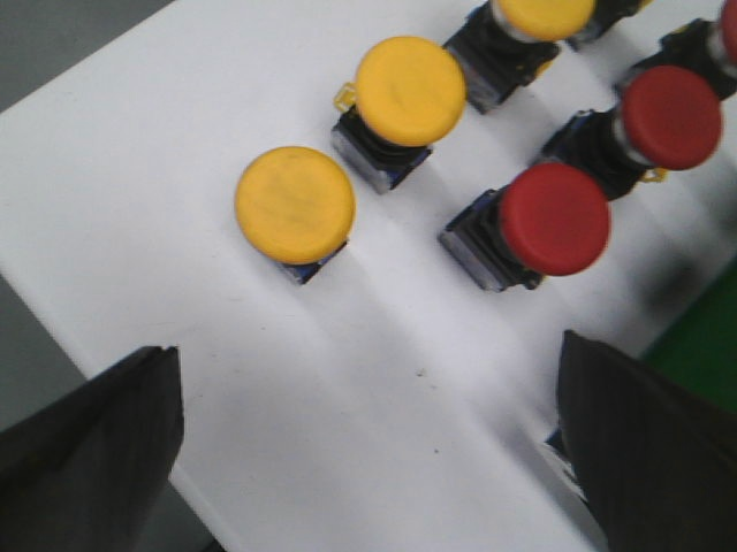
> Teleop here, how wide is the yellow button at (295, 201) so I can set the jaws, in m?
roughly 0.038 meters
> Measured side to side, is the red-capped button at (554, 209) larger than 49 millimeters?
no
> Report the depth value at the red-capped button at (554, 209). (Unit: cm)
roughly 18.8 centimeters
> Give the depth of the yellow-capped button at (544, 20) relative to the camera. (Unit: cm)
roughly 19.9 centimeters
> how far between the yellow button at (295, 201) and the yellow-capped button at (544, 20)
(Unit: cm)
roughly 10.9 centimeters
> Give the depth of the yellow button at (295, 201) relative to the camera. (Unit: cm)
roughly 17.6 centimeters
